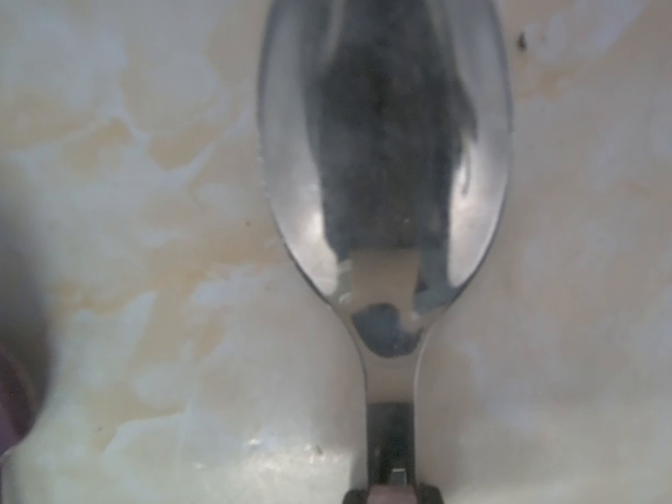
Operator: the depth at the surface at (664, 12)? No need to be exact.
Robot: About 6 centimetres from the camera.
Operator: Estimate how far from the lens the surface at (101, 224) is. No need to be exact.
Robot: Roughly 8 centimetres.
Operator: Is it the case that the surface at (272, 390) is closer to the camera than the surface at (631, 94)? Yes or no?
Robot: No
Operator: Camera-to-surface at (21, 216) range? No need to be exact.
Robot: It's roughly 9 centimetres from the lens.
Operator: Work out how far the surface at (543, 364) is from the camera's viewpoint. No need to be exact.
Robot: Looks like 8 centimetres.
Operator: the depth at the surface at (248, 410)? No need to be exact.
Robot: I'd estimate 9 centimetres.
